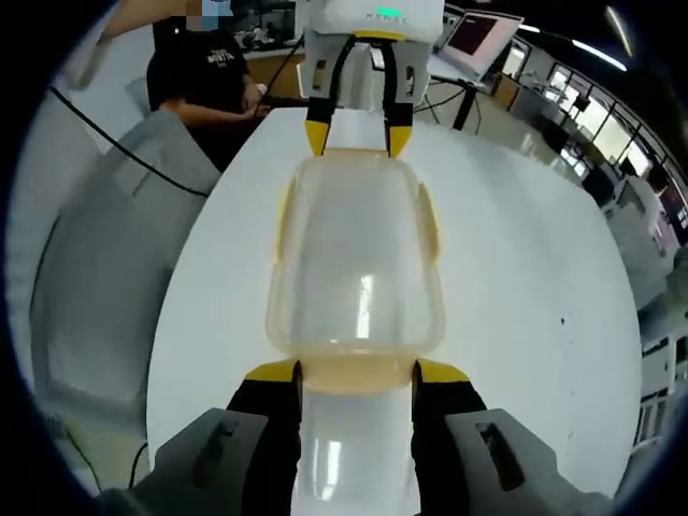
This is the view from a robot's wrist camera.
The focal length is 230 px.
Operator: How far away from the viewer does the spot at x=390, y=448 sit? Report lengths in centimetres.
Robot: 16.8 centimetres
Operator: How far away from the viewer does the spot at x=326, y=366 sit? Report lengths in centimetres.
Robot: 11.6 centimetres
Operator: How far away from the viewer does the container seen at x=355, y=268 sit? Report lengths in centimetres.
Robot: 21.2 centimetres
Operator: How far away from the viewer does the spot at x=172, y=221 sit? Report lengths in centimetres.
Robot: 26.1 centimetres
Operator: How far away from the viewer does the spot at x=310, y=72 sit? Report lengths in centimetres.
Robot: 12.4 centimetres
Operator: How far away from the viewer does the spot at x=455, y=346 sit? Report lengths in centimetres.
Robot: 22.5 centimetres
